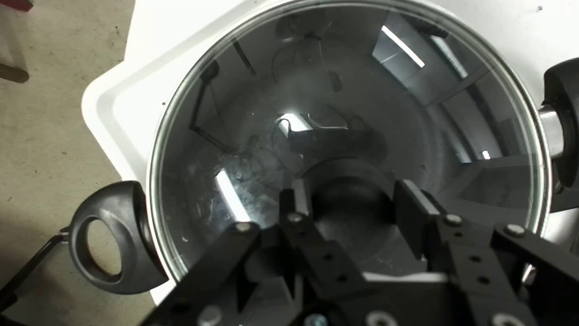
Operator: open gripper how much for the black loop handle, in centimetres? Number only.
Robot: 5.7
Operator: How long is the black loop handle in actual size, in centimetres? Number only.
Robot: 8.7
Operator: Range to the dark knob, in centimetres? Number only.
Robot: 16.6
